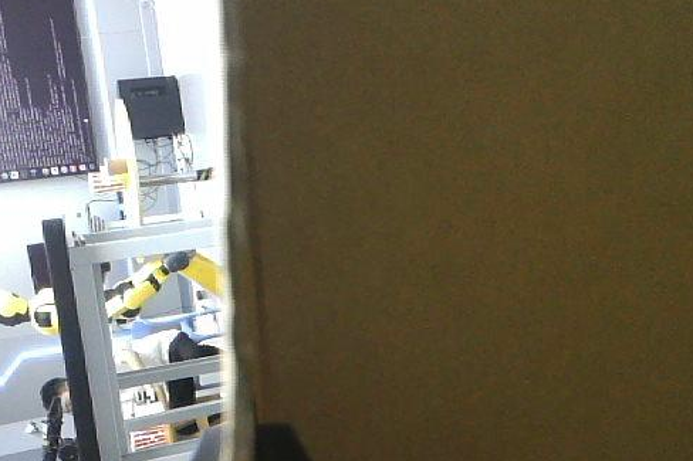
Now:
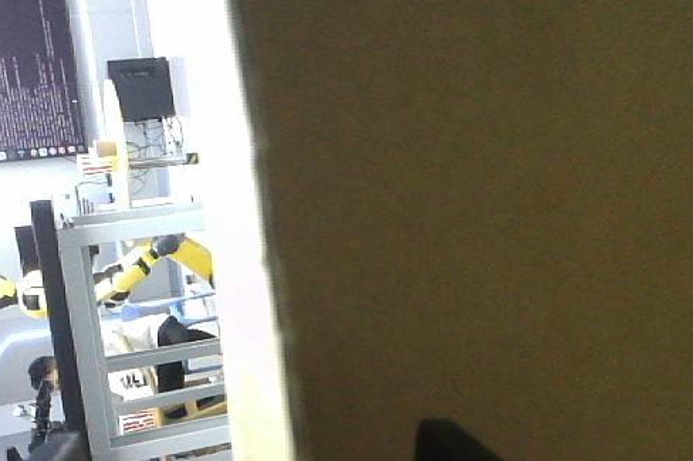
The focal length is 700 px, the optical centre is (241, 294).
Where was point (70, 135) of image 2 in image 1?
[81, 154]
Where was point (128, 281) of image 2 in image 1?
[139, 297]
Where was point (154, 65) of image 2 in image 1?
[164, 84]
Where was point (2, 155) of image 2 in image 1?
[14, 174]
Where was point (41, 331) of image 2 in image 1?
[53, 348]
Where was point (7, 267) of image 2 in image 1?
[19, 285]
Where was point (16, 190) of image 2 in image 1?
[28, 210]
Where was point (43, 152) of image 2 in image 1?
[54, 171]
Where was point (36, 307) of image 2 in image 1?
[47, 324]
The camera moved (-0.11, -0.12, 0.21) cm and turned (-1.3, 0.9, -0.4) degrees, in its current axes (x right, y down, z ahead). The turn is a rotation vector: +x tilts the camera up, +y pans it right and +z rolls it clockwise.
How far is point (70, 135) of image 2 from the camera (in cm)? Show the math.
Same point in image 1: (81, 154)
Lens distortion: small
Without the rotation = (81, 154) rotated by (1.3, -0.9, 0.4) degrees = (70, 136)
Disparity in y = 136 - 135 = 1 px, too small to triangulate
Depth: about 435.2 cm
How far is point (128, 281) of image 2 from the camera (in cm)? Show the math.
Same point in image 1: (139, 297)
Lens distortion: small
Without the rotation = (139, 297) rotated by (1.3, -0.9, 0.4) degrees = (128, 280)
Disparity in y = 280 - 281 = -1 px, too small to triangulate
Depth: about 268.0 cm
